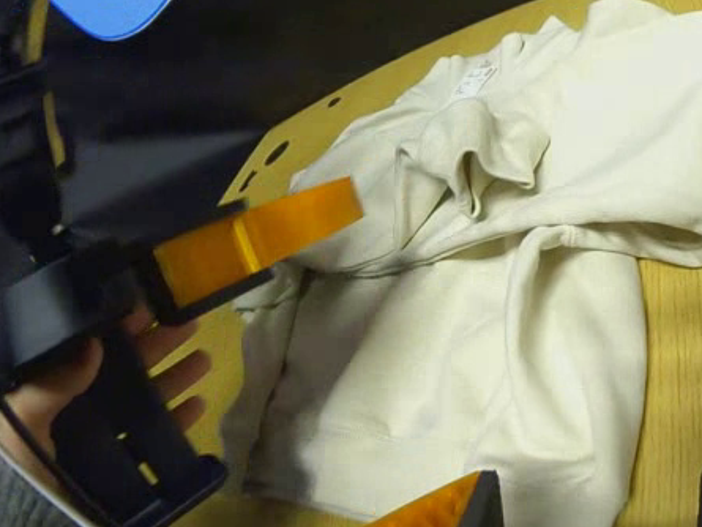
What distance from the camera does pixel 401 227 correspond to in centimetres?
35.2

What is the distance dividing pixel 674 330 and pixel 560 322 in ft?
0.179

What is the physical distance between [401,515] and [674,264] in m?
0.185

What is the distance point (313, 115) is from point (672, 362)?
74.3 centimetres

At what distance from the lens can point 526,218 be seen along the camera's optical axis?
247mm

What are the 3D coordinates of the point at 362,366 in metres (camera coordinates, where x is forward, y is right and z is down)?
(0.327, 0.004, 0.075)

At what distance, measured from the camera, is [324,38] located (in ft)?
2.257

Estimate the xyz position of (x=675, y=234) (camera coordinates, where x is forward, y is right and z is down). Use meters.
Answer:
(0.199, 0.150, -0.016)

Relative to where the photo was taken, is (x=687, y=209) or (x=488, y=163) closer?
(x=687, y=209)

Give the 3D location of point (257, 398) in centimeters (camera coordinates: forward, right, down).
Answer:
(38.3, -8.0, 11.4)

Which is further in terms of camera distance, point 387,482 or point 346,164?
point 346,164

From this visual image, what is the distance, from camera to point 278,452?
1.124ft

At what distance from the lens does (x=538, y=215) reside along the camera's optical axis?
24.0 centimetres

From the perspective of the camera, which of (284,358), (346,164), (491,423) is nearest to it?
(491,423)

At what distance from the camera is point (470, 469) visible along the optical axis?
0.216 metres

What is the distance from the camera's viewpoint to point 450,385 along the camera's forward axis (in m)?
0.262

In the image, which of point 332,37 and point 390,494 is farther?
point 332,37

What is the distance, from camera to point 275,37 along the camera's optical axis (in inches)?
27.35

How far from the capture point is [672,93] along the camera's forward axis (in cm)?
23.7

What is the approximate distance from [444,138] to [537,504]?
0.766ft

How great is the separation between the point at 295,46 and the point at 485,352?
25.20 inches

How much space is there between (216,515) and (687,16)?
568mm

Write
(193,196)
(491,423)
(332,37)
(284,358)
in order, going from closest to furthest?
(491,423) → (284,358) → (332,37) → (193,196)
